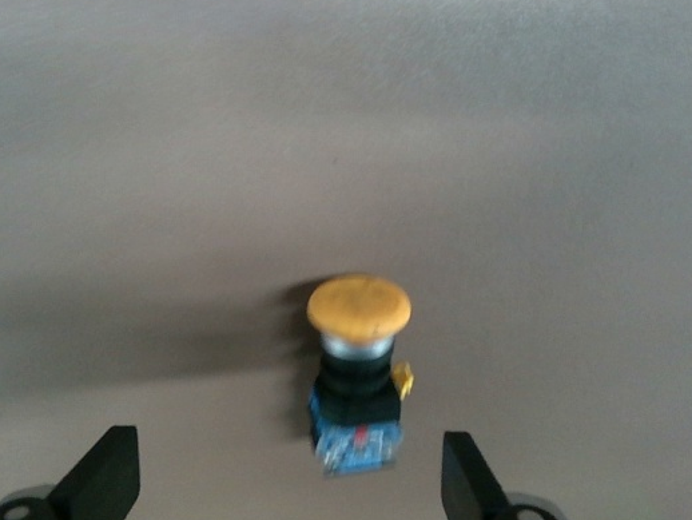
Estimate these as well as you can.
Input: Does the extended centerline of the gripper come within 2 inches of the button @ (357, 378)? True or false?
Output: true
Input: What's the camera's distance to the button @ (357, 378) in inches?
Output: 7.9 inches
